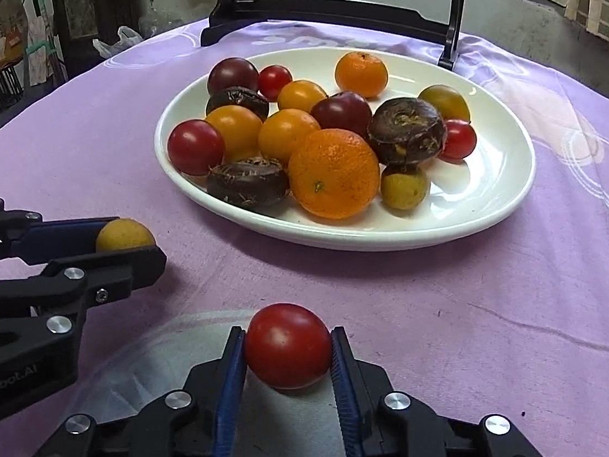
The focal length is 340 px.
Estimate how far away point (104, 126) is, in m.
0.271
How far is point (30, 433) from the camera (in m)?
0.108
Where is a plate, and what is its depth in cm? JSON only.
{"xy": [496, 207], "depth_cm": 14.2}
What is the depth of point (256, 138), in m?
0.193
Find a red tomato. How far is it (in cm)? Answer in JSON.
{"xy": [287, 356], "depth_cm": 10.8}
